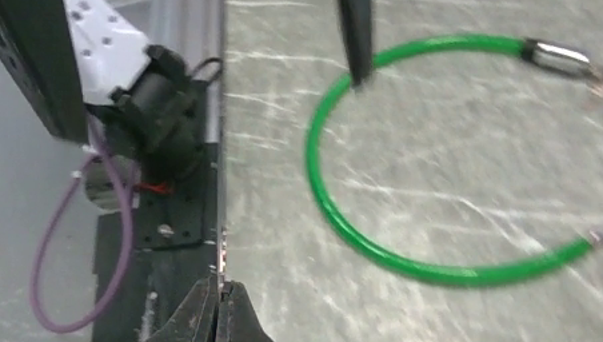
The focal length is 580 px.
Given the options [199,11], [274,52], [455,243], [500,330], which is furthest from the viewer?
[199,11]

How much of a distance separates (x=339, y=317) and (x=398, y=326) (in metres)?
0.048

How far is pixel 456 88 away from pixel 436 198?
0.400 ft

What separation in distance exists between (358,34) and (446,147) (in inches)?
17.24

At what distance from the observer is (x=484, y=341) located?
455mm

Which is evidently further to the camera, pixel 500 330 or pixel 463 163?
pixel 463 163

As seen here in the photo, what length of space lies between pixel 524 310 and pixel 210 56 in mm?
419

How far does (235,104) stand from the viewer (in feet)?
2.056

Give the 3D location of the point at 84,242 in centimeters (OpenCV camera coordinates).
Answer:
(-22.0, 7.2, 56.6)

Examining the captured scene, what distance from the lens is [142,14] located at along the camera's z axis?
2.400ft

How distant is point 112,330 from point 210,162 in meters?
0.190

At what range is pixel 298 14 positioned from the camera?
681 mm

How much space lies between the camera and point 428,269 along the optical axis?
1.594 ft

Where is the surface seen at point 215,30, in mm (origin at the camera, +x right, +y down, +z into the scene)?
(-103, -164, 688)

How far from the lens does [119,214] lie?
573 millimetres

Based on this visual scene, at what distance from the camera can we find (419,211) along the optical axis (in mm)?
524

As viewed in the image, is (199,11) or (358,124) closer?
(358,124)

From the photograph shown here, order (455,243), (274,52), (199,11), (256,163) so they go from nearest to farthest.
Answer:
(455,243), (256,163), (274,52), (199,11)

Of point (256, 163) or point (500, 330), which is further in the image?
point (256, 163)

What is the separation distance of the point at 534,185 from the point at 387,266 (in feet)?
0.473

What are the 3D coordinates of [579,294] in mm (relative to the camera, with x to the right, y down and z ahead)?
(214, 96, 463)

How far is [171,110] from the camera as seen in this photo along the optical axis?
1.617 ft

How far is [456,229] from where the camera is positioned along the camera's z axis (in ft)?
1.669
